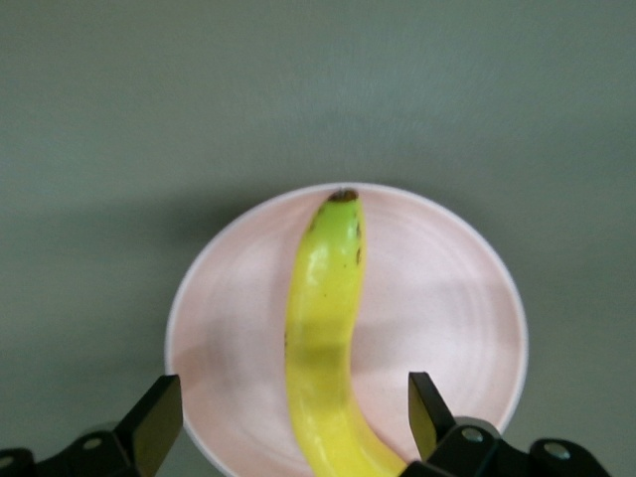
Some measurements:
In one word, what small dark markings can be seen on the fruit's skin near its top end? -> Spots
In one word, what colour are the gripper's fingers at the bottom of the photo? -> Black
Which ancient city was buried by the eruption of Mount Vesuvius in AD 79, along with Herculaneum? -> Pompeii
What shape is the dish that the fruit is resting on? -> The dish is round.
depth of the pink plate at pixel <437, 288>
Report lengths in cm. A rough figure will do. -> The depth is 22 centimetres.
